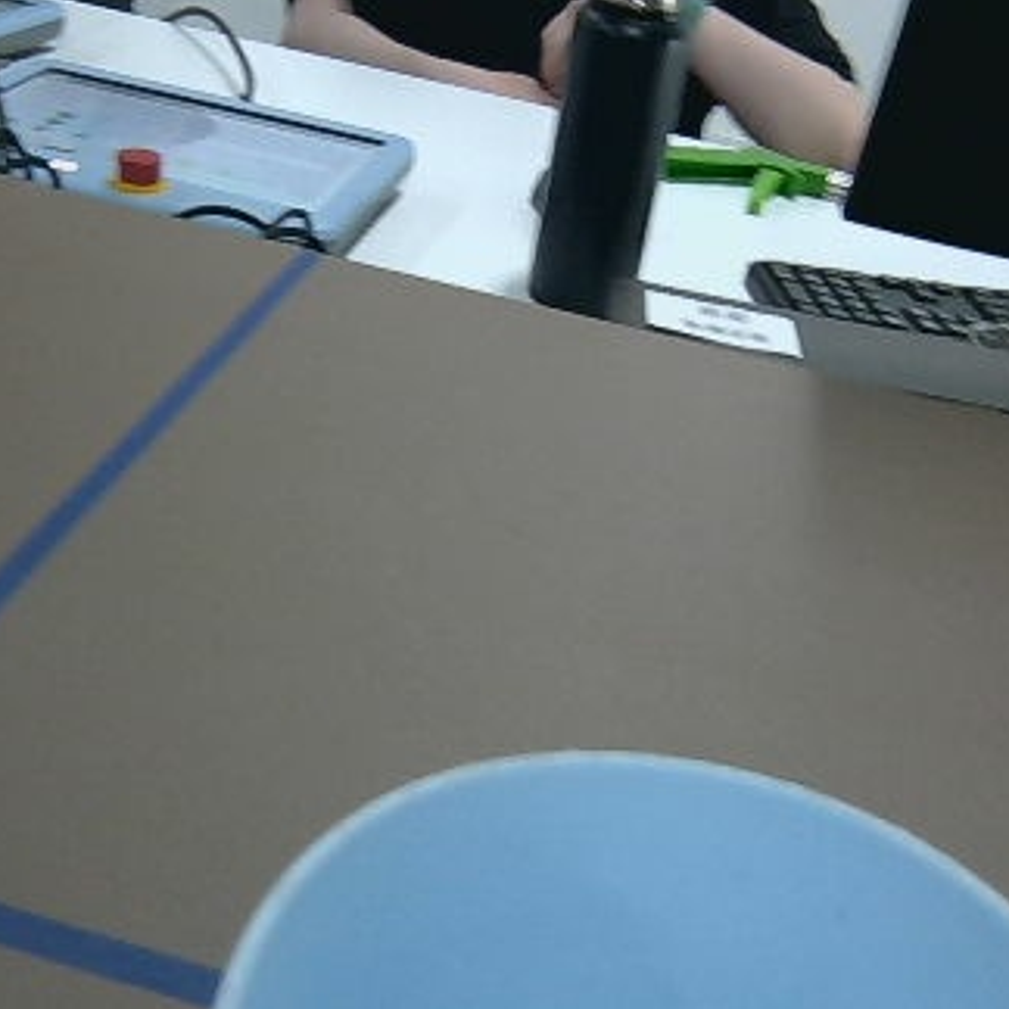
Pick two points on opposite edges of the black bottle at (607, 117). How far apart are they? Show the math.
Physical size ≈ 6.1 cm
Endpoints: (563, 109), (666, 129)
Apparent size = √((666 − 563)² + (129 − 109)²) = 105 px
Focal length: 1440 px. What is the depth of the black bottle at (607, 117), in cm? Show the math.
Depth = focal length × physical size ÷ apparent size = 1440 × 6.1 ÷ 105 = 83.7 cm
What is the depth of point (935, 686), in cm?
44.8
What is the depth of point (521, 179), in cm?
109.4
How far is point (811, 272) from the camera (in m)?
0.995
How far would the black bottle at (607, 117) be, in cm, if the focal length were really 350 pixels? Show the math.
Depth = focal length × physical size ÷ apparent size = 350 × 6.1 ÷ 105 = 20.3 cm
